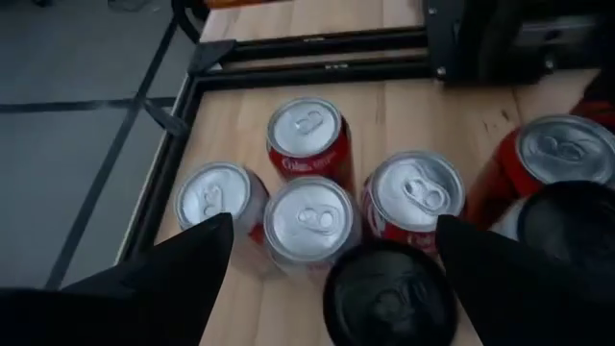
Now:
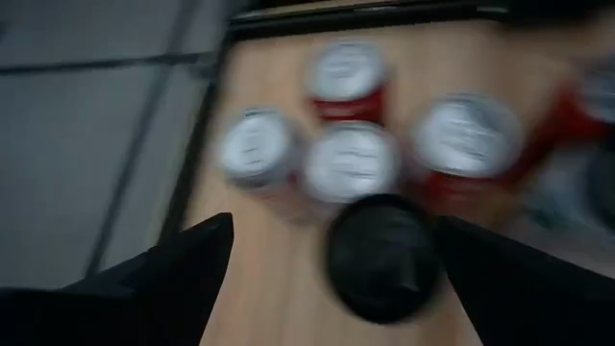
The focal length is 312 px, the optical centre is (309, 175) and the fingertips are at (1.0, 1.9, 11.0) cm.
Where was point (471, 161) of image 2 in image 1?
[423, 217]
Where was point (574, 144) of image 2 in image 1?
[515, 199]
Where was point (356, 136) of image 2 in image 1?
[315, 192]
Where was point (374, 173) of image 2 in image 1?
[333, 230]
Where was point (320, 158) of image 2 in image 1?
[281, 213]
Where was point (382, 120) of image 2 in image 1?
[340, 177]
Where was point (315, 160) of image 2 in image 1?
[277, 216]
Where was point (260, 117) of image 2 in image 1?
[221, 171]
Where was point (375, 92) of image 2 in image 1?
[334, 149]
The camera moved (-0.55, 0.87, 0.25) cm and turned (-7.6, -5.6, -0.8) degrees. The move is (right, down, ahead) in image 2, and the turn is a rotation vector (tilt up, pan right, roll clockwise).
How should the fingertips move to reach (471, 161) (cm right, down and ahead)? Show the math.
Match in image 1: (423, 217)
Lens distortion: small
With the camera's turn undone = (423, 217) rotated by (7.6, 5.6, 0.8) degrees = (457, 178)
Parallax in y = 178 − 161 = 17 px
Pixels from centre = 178 − 175 = 3 px
Depth = (focal length × move down − pixels from centre × move ahead) ÷ parallax = (312 × 0.87 − 3 × 0.25) ÷ 17 = (271.44 − 0.75) ÷ 17 = 270.69 ÷ 17 = 15.9 cm
Right of the camera = (x − centre x) × depth ÷ focal length = (471 − 309) × 15.9 ÷ 312 = 8.3 cm
Down from the camera = (y − centre y) × depth ÷ focal length = (161 − 175) × 15.9 ÷ 312 = -0.7 cm
From the fingertips = (right, down, depth) − fingertips = (8.3, -0.7, 15.9) − (1.0, 1.9, 11.0) = (7.3, -2.6, 4.9) cm
Would closing now pinch that exact spot? no
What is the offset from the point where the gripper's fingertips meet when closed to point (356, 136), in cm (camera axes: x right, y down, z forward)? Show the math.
Match in image 1: (315, 192)
Lens distortion: small
With the camera's turn undone = (315, 192) rotated by (7.6, 5.6, 0.8) degrees = (346, 151)
Parallax in y = 151 − 136 = 15 px
Pixels from centre = 151 − 175 = -24 px
Depth = (focal length × move down − pixels from centre × move ahead) ÷ parallax = (312 × 0.87 − (-24) × 0.25) ÷ 15 = (271.44 − (-6)) ÷ 15 = 277.44 ÷ 15 = 18.5 cm
Right of the camera = (x − centre x) × depth ÷ focal length = (356 − 309) × 18.5 ÷ 312 = 2.8 cm
Down from the camera = (y − centre y) × depth ÷ focal length = (136 − 175) × 18.5 ÷ 312 = -2.3 cm
From the fingertips = (right, down, depth) − fingertips = (2.8, -2.3, 18.5) − (1.0, 1.9, 11.0) = (1.8, -4.2, 7.5) cm
Would closing now pinch that exact spot? no
